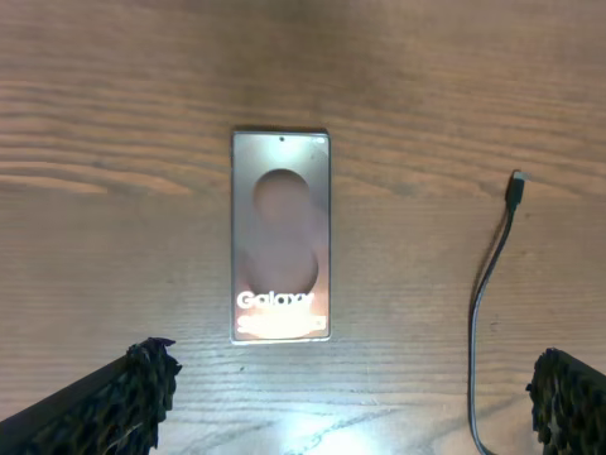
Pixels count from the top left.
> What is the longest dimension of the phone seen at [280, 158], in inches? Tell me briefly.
The longest side of the phone seen at [280, 158] is approximately 6.4 inches.
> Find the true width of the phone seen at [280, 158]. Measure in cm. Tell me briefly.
Width-wise, the phone seen at [280, 158] comes in at 7.6 centimetres.
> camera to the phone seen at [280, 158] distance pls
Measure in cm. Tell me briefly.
The phone seen at [280, 158] has a depth from the camera of 31.9 centimetres.
